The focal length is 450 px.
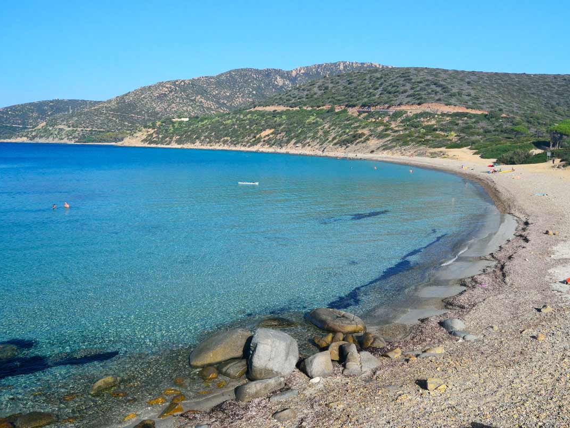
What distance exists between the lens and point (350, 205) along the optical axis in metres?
28.4

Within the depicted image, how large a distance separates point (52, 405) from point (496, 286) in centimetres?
1099

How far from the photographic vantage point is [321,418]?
21.8 feet

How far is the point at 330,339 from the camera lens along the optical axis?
32.0ft

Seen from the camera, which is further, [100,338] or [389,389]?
[100,338]

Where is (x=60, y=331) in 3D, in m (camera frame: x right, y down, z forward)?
(-5.30, 2.77, 10.52)

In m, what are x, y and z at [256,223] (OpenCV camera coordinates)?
(-1.47, 0.48, 22.74)

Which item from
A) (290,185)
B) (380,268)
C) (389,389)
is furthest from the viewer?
(290,185)

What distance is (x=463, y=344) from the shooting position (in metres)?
8.85

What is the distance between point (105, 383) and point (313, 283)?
7191 millimetres

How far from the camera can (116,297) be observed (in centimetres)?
1272

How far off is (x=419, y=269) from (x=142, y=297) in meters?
8.90

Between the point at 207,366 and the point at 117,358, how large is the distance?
200 centimetres

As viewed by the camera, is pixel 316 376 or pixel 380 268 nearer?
pixel 316 376

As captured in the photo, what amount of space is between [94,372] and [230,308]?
3969mm

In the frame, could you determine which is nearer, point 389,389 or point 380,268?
point 389,389

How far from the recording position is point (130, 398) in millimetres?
7724

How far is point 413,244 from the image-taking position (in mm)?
18402

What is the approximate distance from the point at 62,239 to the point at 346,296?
13475mm

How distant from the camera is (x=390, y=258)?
54.2ft

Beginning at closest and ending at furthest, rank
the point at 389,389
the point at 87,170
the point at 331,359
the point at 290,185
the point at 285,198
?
the point at 389,389 → the point at 331,359 → the point at 285,198 → the point at 290,185 → the point at 87,170

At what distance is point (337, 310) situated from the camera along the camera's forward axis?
11.0m

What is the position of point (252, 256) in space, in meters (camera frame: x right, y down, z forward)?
(-1.21, 1.60, 16.81)
